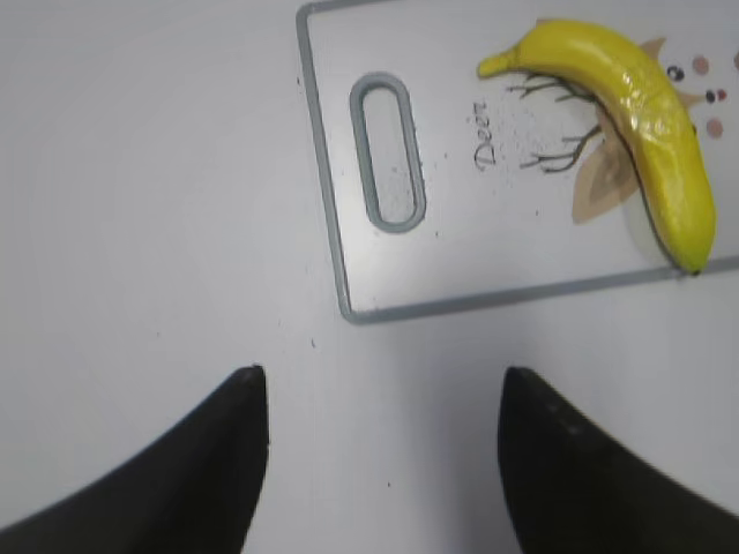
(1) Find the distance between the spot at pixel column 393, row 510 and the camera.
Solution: Roughly 36.9 cm from the viewpoint.
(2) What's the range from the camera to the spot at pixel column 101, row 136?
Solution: 38.8 cm or so.
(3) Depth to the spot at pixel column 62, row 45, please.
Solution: About 39.2 cm.
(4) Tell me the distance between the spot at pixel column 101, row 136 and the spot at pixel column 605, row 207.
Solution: Estimated: 33.9 cm.
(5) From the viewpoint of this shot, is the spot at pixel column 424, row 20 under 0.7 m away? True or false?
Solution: True.
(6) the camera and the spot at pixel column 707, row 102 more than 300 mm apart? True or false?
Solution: True.
